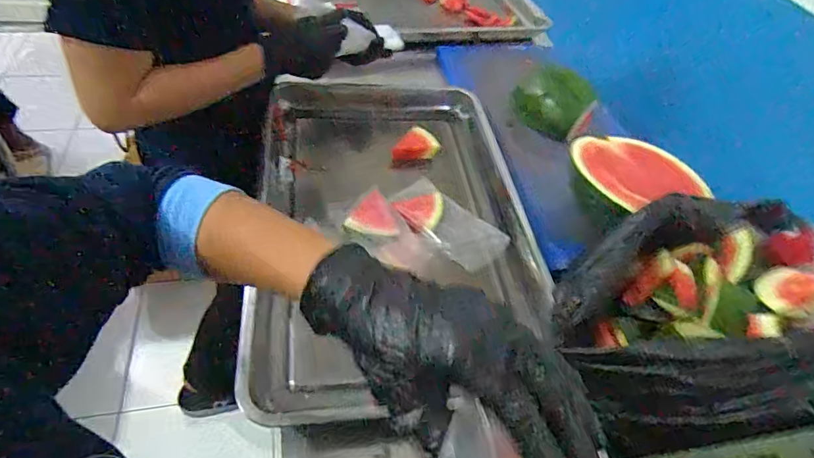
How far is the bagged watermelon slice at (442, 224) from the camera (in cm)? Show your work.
Edges: (398, 192), (495, 260)
Physical size ≈ 18.0 cm
Apparent size = √((495 − 398)² + (260 − 192)²) = 118 px
Focal length ≈ 480 px
Depth = focal length × physical size ÷ apparent size = 480 × 18.0 ÷ 118 = 73.2 cm
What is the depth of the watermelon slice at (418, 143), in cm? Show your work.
Edges: (391, 148), (441, 148)
Physical size ≈ 8.7 cm
Apparent size = 441 − 391 = 50 px
Depth = focal length × physical size ÷ apparent size = 480 × 8.7 ÷ 50 = 83.5 cm
